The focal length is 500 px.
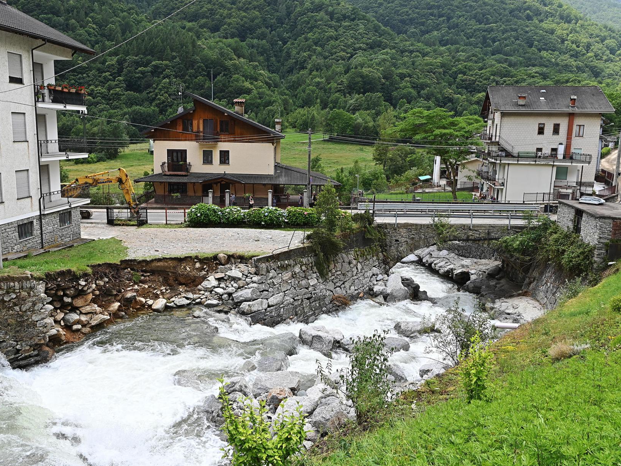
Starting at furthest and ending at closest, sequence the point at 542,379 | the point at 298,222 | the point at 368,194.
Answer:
the point at 368,194 → the point at 298,222 → the point at 542,379

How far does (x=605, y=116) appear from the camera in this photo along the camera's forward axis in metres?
80.5

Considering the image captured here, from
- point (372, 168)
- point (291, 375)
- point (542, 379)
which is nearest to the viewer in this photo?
point (542, 379)

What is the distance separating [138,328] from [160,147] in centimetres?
2689

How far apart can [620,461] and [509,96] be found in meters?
50.3

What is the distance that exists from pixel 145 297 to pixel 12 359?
19.7 feet

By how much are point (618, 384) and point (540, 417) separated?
2.24 m

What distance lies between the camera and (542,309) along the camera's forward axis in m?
25.8

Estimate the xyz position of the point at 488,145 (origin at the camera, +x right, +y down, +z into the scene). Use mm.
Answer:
(18369, -8979, 51745)

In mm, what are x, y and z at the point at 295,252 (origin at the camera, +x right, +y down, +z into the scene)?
(-792, 1001, 25551)

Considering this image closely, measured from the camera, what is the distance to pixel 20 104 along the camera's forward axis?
22.6 metres

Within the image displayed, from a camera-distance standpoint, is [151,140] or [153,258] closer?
[153,258]

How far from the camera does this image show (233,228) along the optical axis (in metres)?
30.4

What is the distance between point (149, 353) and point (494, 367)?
456 inches

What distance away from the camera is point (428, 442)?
850 cm

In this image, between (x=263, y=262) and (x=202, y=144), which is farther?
(x=202, y=144)

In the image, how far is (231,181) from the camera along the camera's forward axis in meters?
41.7

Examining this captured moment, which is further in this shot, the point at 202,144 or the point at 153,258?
the point at 202,144

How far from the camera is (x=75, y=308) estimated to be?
63.4ft

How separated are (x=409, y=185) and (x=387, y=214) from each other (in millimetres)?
31088

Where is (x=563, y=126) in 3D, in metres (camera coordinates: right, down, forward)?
(24.71, -10.39, 49.28)

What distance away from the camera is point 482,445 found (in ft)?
24.8

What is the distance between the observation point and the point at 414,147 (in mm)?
71659
